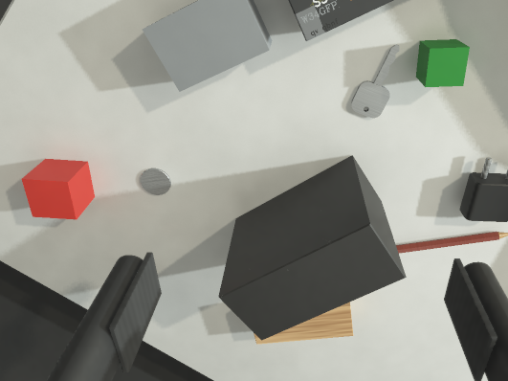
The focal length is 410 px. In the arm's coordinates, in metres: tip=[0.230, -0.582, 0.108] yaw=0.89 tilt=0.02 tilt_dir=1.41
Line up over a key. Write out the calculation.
Key: at (374, 90)
Spot straight below the gripper: (299, 82)
Gap right in the picture ≈ 0.053 m
Gap up in the picture ≈ -0.005 m
Picture right, in the arm's axes = (cos(yaw), sin(yaw)) = (cos(0.89), sin(0.89)) = (0.629, 0.777)
Picture up, in the arm's axes = (-sin(yaw), cos(yaw)) = (-0.777, 0.629)
Move = gap right × picture right + gap up × picture up = 0.053 × (0.629, 0.777) + (-0.005) × (-0.777, 0.629) = (0.037, 0.038) m
New position = tip + move = (0.230, -0.582) + (0.037, 0.038) = (0.267, -0.544) m
Length of the move = √(0.037² + 0.038²) = 0.053 m
Lined up before moving (within 0.02 m)? 0.053 ≥ 0.02, so no
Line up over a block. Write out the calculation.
Block: at (209, 35)
Spot straight below the gripper: (299, 82)
Gap right in the picture ≈ -0.054 m
Gap up in the picture ≈ 0.037 m
Picture right, in the arm's axes = (cos(yaw), sin(yaw)) = (cos(0.89), sin(0.89)) = (0.629, 0.777)
Picture up, in the arm's axes = (-sin(yaw), cos(yaw)) = (-0.777, 0.629)
Move = gap right × picture right + gap up × picture up = -0.054 × (0.629, 0.777) + 0.037 × (-0.777, 0.629) = (-0.063, -0.019) m
New position = tip + move = (0.230, -0.582) + (-0.063, -0.019) = (0.167, -0.601) m
Length of the move = √((-0.063)² + (-0.019)²) = 0.066 m
Lined up before moving (within 0.02 m)? 0.066 ≥ 0.02, so no
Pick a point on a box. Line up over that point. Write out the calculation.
Box: at (309, 252)
Spot straight below the gripper: (299, 82)
Gap right in the picture ≈ 0.007 m
Gap up in the picture ≈ -0.080 m
Picture right, in the arm's axes = (cos(yaw), sin(yaw)) = (cos(0.89), sin(0.89)) = (0.629, 0.777)
Picture up, in the arm's axes = (-sin(yaw), cos(yaw)) = (-0.777, 0.629)
Move = gap right × picture right + gap up × picture up = 0.007 × (0.629, 0.777) + (-0.080) × (-0.777, 0.629) = (0.067, -0.045) m
New position = tip + move = (0.230, -0.582) + (0.067, -0.045) = (0.297, -0.627) m
Length of the move = √(0.067² + (-0.045)²) = 0.081 m
Lined up before moving (within 0.02 m)? 0.081 ≥ 0.02, so no
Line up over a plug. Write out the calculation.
Plug: at (491, 194)
Spot straight below the gripper: (299, 82)
Gap right in the picture ≈ 0.147 m
Gap up in the picture ≈ -0.080 m
Picture right, in the arm's axes = (cos(yaw), sin(yaw)) = (cos(0.89), sin(0.89)) = (0.629, 0.777)
Picture up, in the arm's axes = (-sin(yaw), cos(yaw)) = (-0.777, 0.629)
Move = gap right × picture right + gap up × picture up = 0.147 × (0.629, 0.777) + (-0.080) × (-0.777, 0.629) = (0.155, 0.064) m
New position = tip + move = (0.230, -0.582) + (0.155, 0.064) = (0.385, -0.518) m
Length of the move = √(0.155² + 0.064²) = 0.168 m
Lined up before moving (within 0.02 m)? 0.168 ≥ 0.02, so no
